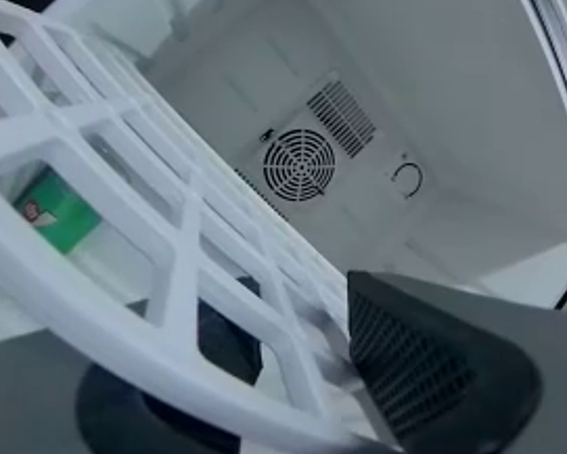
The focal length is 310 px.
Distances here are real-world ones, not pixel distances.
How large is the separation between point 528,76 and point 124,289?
0.408m

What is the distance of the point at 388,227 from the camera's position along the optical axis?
1.324 feet

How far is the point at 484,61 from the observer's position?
0.583ft

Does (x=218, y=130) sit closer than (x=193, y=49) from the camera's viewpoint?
No

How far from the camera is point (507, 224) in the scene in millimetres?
302

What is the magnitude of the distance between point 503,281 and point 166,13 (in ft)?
1.165

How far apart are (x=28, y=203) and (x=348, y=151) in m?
0.317

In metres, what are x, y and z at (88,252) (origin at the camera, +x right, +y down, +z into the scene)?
(-0.197, 0.036, 0.311)

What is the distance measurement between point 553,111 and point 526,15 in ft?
0.254

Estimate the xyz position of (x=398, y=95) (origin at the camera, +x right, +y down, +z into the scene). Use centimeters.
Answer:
(12.9, -14.0, 31.4)

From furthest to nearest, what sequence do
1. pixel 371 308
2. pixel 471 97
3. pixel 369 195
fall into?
1. pixel 369 195
2. pixel 471 97
3. pixel 371 308

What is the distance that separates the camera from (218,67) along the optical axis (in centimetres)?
27.8

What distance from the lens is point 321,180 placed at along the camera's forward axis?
13.73 inches

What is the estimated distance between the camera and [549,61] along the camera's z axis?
13.8 cm

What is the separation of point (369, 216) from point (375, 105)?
5.37 inches

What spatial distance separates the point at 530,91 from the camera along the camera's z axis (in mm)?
168

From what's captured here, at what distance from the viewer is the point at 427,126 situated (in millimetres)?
320

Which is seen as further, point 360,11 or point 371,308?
point 360,11

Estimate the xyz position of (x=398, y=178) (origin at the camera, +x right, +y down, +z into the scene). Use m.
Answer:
(0.143, -0.055, 0.380)

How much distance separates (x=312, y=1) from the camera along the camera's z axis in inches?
10.44

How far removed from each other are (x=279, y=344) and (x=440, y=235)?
0.334m

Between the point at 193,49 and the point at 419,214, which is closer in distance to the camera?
the point at 193,49

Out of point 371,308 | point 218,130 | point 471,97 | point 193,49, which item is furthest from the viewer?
point 218,130
